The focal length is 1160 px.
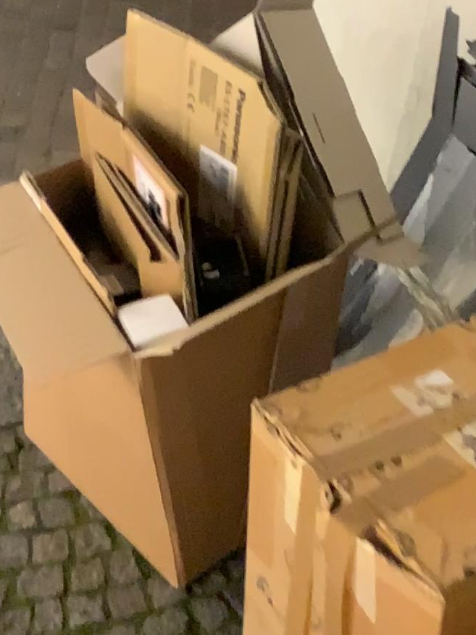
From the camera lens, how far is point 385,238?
5.26ft

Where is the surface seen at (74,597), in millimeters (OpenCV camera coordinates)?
(-231, 399, 1696)

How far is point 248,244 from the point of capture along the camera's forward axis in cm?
149

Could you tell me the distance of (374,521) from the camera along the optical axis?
1.14 m

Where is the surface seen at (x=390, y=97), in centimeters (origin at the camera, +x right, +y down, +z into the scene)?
(31, -45, 234)

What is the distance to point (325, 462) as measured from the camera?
1.19 meters

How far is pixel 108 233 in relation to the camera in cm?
170

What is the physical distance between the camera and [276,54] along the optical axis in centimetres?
162

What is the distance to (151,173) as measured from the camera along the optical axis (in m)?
1.68

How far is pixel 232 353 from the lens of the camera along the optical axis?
59.1 inches

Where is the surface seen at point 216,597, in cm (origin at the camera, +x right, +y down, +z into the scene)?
(-3, 40, 169)

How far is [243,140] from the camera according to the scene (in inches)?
59.0
